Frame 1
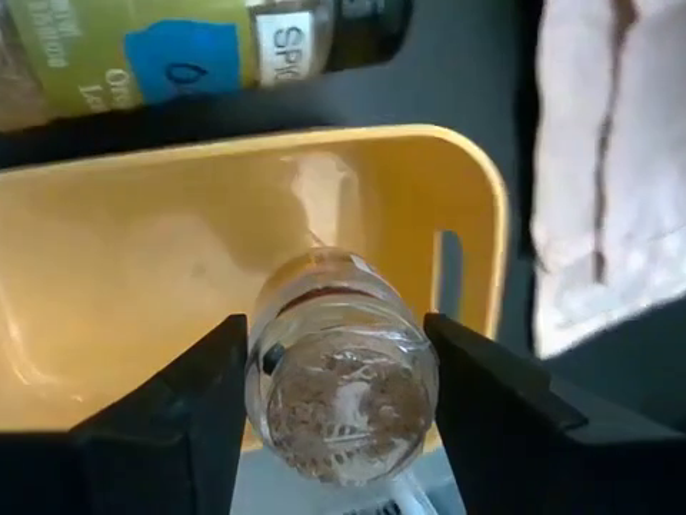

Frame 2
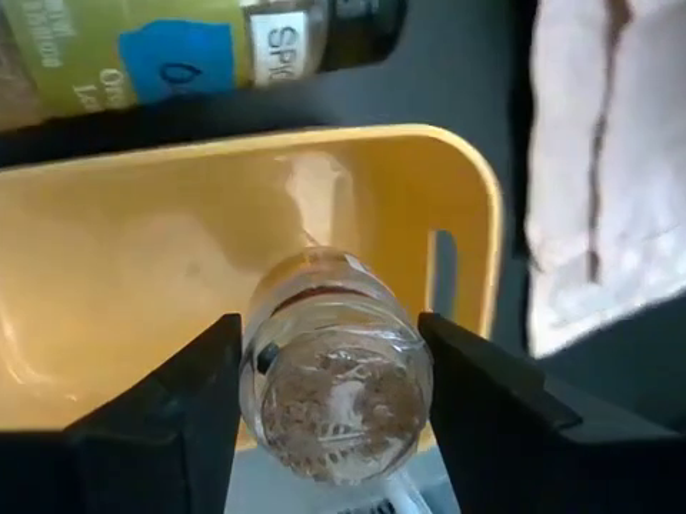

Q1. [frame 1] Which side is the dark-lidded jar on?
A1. Left

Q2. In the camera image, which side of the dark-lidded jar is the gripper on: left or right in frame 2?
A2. Right

